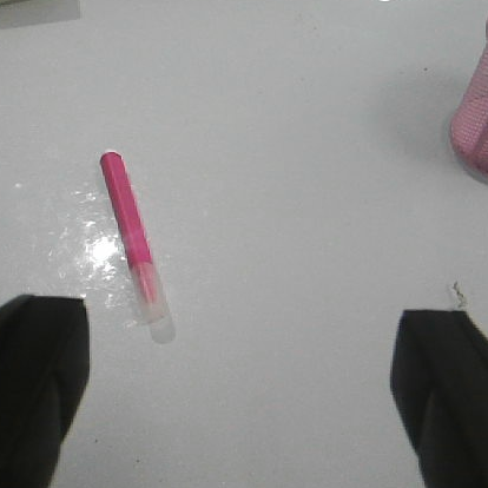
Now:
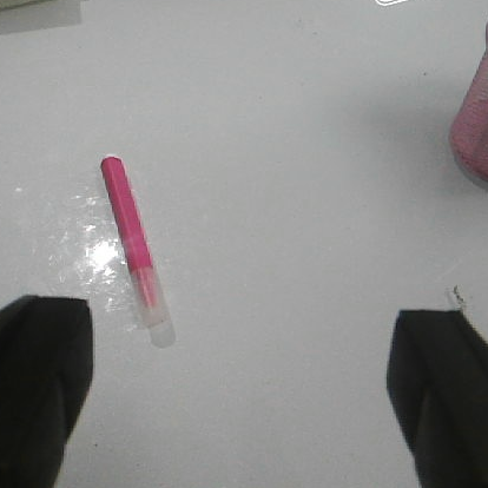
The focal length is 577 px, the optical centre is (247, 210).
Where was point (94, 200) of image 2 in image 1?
[94, 196]
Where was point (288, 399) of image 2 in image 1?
[288, 394]
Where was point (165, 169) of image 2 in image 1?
[165, 164]
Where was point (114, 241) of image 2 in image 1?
[114, 236]
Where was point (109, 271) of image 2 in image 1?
[108, 267]
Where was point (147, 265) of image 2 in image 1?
[147, 261]
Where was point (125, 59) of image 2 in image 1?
[124, 54]
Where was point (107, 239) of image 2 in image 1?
[107, 235]
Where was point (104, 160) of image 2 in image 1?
[103, 156]
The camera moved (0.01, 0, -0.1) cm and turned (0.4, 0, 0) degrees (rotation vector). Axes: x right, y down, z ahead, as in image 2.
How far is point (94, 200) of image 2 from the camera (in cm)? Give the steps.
Match in image 1: (94, 196)
Lens distortion: small
Corrected for the turn = (94, 196) rotated by (-0.4, 0, 0) degrees = (94, 200)
Disparity in x = 94 - 94 = 0 px, too small to triangulate
Depth by eye ≈ 41.0 cm
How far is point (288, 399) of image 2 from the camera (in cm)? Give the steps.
Match in image 1: (288, 394)
Lens distortion: small
Corrected for the turn = (288, 394) rotated by (-0.4, 0, 0) degrees = (288, 398)
Disparity in y = 398 - 399 = -1 px, too small to triangulate
Depth by eye ≈ 33.5 cm
